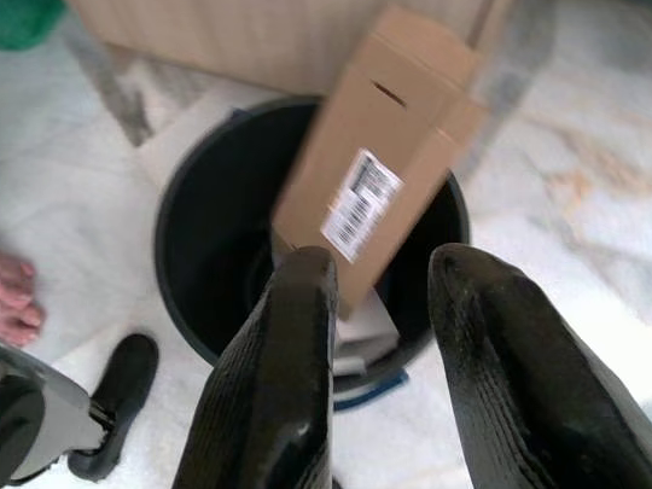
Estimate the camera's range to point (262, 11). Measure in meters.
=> 0.563 m
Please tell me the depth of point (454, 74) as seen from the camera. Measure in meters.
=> 0.403 m
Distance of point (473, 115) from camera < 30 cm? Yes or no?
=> no
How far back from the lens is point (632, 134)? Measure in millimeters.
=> 790 mm
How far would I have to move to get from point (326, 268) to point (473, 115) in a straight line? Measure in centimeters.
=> 34.5 cm
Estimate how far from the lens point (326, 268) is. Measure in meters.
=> 0.084 m
